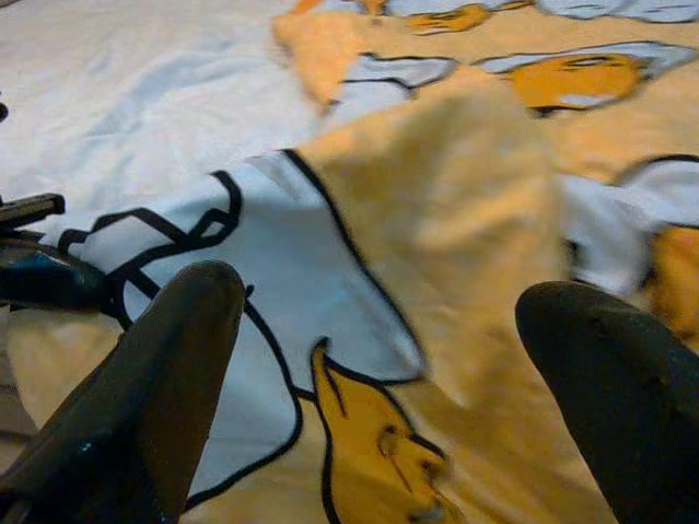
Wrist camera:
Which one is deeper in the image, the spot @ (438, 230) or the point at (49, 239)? spot @ (438, 230)
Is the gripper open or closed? It is open
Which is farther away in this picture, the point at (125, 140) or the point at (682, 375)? point at (125, 140)
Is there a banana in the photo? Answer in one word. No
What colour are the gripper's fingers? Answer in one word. Black
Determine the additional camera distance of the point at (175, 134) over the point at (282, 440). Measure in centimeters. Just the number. 24.6
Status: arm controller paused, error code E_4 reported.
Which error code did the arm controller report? The arm controller reported error code E_4.
